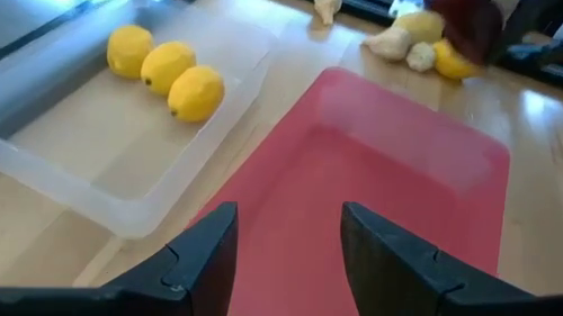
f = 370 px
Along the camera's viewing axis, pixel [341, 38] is 549 mm out.
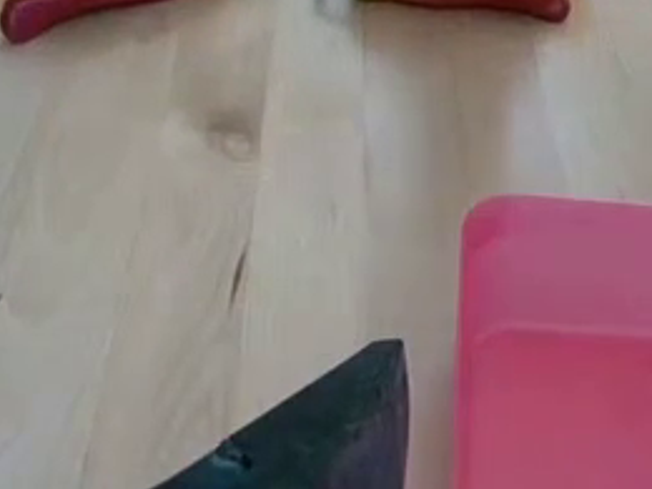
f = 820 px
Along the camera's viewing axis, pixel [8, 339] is 331 mm out.
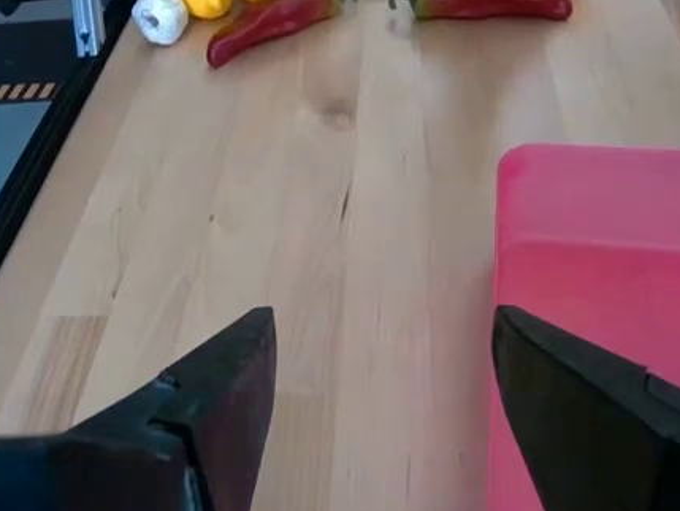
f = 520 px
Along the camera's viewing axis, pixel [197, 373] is 74 mm out.
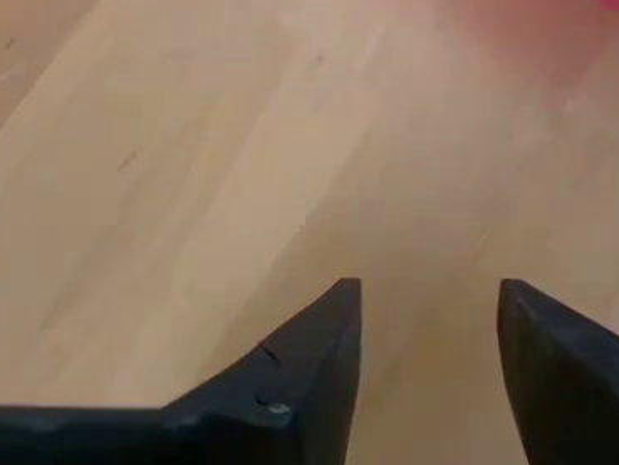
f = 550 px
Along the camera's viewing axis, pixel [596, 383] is 62 mm out.
